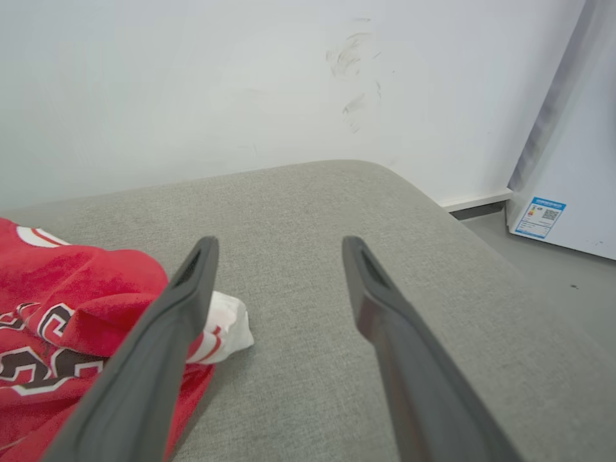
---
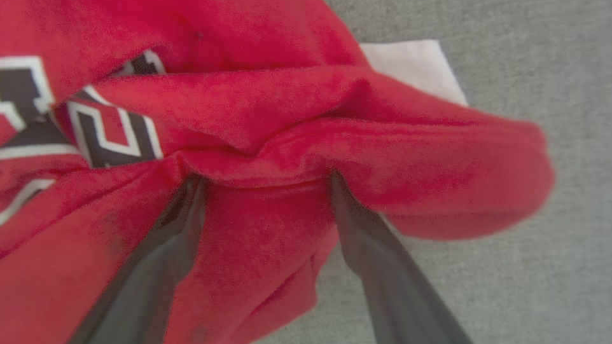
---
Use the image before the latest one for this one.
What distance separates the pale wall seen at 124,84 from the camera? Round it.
46 centimetres

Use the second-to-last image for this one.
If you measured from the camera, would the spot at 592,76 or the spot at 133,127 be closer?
The spot at 133,127

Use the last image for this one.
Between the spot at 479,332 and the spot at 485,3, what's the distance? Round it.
11 centimetres

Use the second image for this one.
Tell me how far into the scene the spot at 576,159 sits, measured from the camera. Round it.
11 centimetres

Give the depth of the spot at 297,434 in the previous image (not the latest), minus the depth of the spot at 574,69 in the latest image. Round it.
7 centimetres

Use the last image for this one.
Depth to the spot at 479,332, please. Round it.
12 centimetres

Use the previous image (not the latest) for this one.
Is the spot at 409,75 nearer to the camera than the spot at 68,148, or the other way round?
The spot at 68,148

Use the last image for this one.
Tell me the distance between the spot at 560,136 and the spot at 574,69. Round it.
2 centimetres

